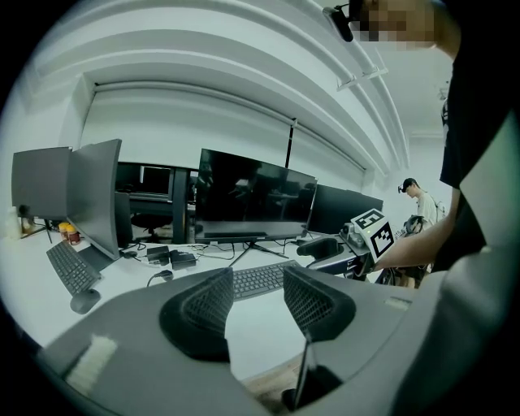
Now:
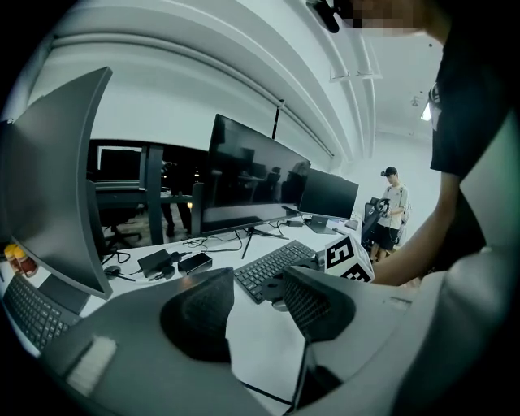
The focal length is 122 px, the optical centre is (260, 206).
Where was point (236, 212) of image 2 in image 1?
[225, 225]
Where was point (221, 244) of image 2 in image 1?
[218, 252]
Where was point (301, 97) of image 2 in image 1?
[311, 112]
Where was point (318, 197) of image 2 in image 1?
[331, 216]
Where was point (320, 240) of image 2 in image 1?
hidden
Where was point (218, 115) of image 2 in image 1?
[202, 149]
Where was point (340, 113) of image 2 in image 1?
[362, 122]
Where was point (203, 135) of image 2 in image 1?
hidden
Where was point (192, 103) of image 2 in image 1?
[207, 133]
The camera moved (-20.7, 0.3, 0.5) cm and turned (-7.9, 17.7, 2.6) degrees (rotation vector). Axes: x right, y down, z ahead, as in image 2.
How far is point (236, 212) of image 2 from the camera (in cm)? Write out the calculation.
Match in image 1: (225, 225)
Lens distortion: small
Corrected for the turn = (225, 225) rotated by (7.9, -17.7, -2.6) degrees = (180, 212)
Shift in x = 180 - 236 = -56 px
Pixels from centre = 180 - 260 = -80 px
Depth = (focal length * move right - pixels from centre * move ahead) / shift = (122 * (-20.7) - (-80) * 0.5) / (-56) = (-2525.4 - (-40)) / (-56) = -2485.4 / (-56) = 44.4 cm
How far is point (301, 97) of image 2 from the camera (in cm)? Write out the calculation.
Match in image 1: (311, 112)
Lens distortion: too large to triangulate
Estimated depth ~ 78.9 cm
